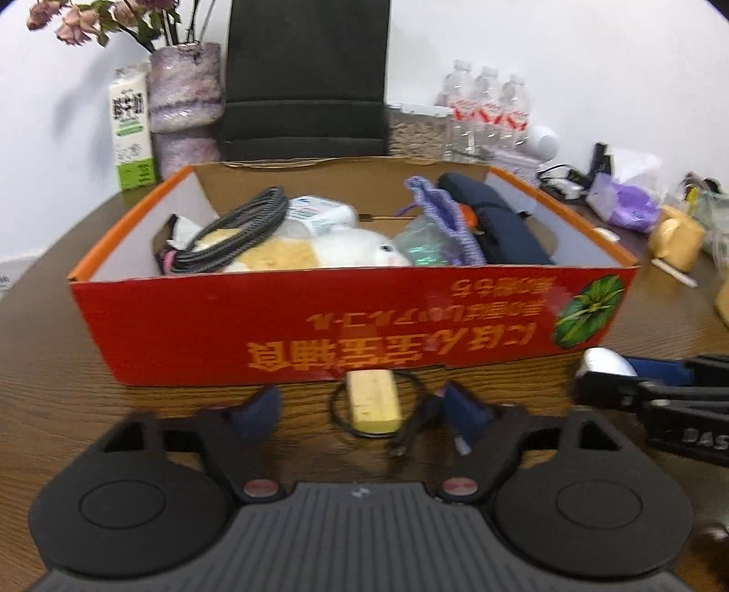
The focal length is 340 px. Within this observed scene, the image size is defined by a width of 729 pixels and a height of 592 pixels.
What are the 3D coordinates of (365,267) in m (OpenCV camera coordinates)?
(0.001, -0.015, 0.133)

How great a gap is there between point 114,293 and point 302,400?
0.345 feet

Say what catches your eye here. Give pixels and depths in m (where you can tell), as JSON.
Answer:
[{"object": "red cardboard box", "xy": [319, 319], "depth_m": 0.145}, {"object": "black cable", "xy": [367, 435]}]

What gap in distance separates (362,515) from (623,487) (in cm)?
5.3

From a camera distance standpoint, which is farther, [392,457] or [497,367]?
[497,367]

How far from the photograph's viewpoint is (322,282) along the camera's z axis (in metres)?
0.13

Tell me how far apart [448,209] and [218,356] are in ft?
0.48

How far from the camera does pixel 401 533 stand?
0.154 ft

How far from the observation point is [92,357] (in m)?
0.17

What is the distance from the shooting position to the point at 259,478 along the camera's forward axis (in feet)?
0.21

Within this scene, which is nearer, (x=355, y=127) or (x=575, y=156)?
(x=355, y=127)

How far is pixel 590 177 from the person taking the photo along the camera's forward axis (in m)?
0.65

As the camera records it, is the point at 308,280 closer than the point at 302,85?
Yes

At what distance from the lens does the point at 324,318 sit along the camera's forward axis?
0.478ft

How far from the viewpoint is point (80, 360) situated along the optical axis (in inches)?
6.68

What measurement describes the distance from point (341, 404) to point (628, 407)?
0.15m

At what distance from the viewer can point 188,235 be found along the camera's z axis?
9.16 inches

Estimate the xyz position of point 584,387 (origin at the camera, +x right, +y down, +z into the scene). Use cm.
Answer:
(12.7, 4.7, 16.0)
